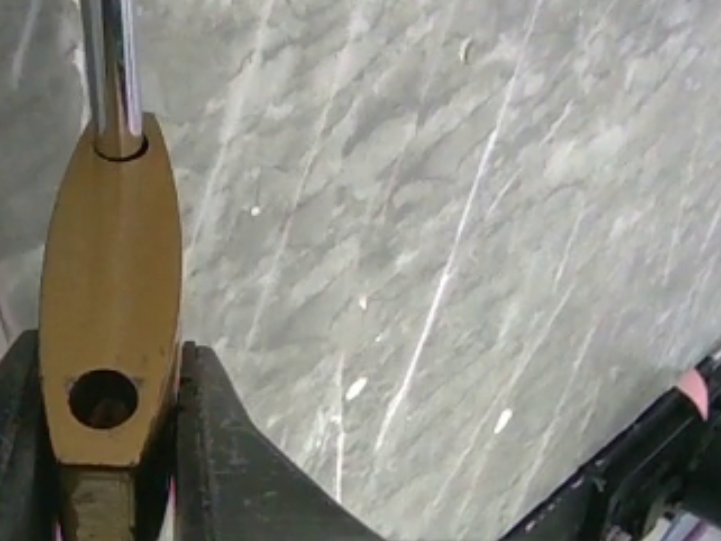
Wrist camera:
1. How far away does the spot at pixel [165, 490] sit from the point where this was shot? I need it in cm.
11.1 centimetres
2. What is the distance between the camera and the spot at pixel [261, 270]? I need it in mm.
222 millimetres
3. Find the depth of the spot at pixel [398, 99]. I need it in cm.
23.6 centimetres
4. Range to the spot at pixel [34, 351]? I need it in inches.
5.0 inches
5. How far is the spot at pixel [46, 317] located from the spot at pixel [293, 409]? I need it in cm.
15.2 centimetres
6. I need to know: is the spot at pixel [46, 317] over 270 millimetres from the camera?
No
